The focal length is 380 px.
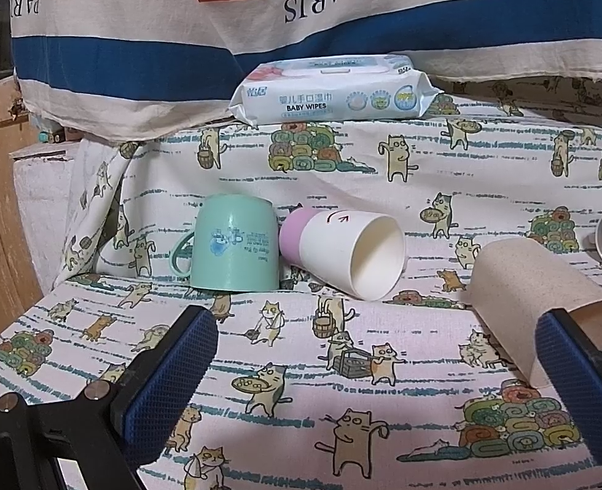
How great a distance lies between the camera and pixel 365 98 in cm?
35.2

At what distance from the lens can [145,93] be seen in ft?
1.200

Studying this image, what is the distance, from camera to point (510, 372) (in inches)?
8.82

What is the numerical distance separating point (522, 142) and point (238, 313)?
34.0 centimetres

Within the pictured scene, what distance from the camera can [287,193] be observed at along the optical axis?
0.402m

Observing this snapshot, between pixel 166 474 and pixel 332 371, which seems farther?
pixel 332 371

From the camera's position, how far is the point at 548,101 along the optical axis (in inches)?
17.28

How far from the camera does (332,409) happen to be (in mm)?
222

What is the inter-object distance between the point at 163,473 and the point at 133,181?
30.5 cm

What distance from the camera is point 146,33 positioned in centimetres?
33.5

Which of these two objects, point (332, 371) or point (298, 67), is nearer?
point (332, 371)

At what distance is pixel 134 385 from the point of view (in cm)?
7.8

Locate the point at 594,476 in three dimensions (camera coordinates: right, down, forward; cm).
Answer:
(14.6, 13.5, 12.9)

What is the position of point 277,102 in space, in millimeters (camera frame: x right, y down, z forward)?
(-27, -142, 363)

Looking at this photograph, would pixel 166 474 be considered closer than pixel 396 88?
Yes

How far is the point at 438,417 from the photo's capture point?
0.666ft

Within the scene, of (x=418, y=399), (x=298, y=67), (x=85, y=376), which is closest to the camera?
(x=418, y=399)

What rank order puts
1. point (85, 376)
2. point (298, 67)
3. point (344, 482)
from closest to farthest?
point (344, 482) → point (85, 376) → point (298, 67)

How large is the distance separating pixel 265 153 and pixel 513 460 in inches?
13.58

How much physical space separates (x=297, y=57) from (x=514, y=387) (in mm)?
436

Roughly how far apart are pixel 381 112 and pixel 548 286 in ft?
0.790

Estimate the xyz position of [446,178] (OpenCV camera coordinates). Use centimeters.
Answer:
(15.5, -7.0, 37.6)

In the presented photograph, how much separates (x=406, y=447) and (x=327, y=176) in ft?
0.910
